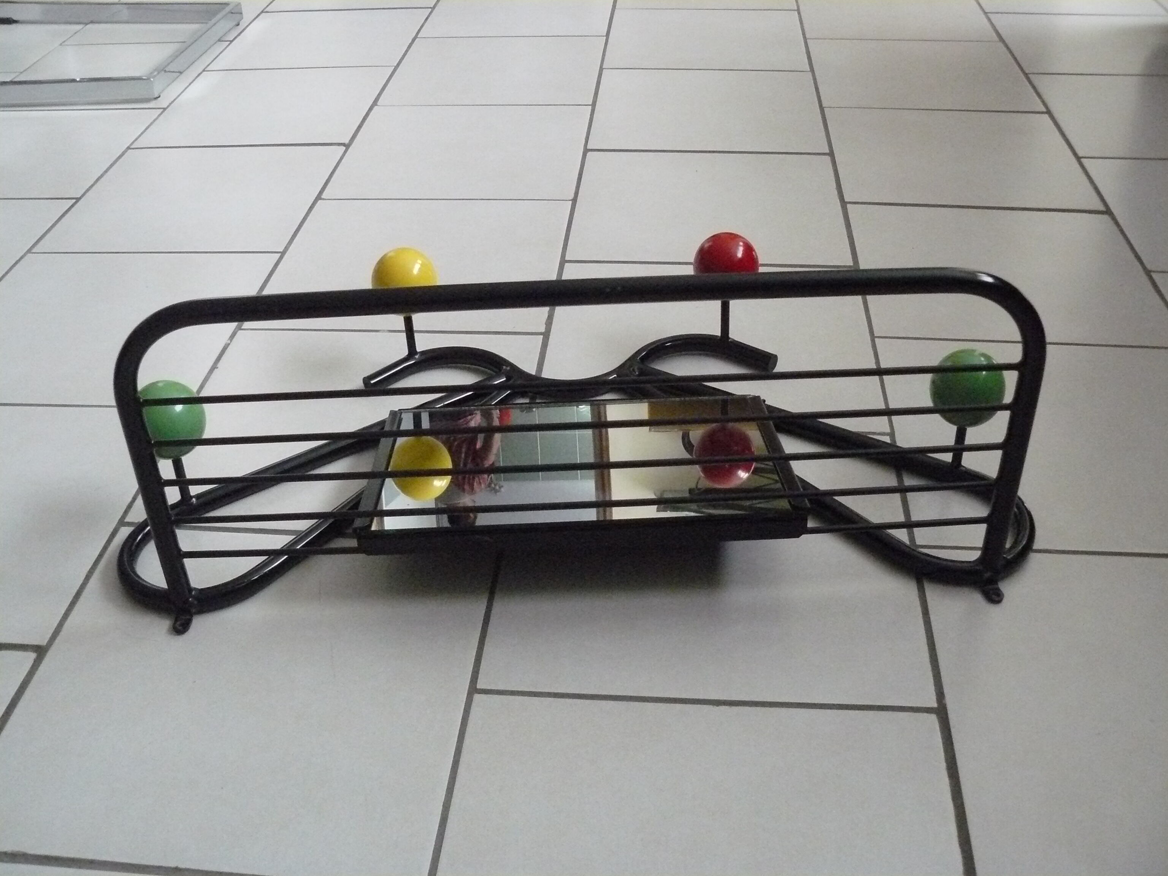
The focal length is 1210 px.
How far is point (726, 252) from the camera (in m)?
1.101
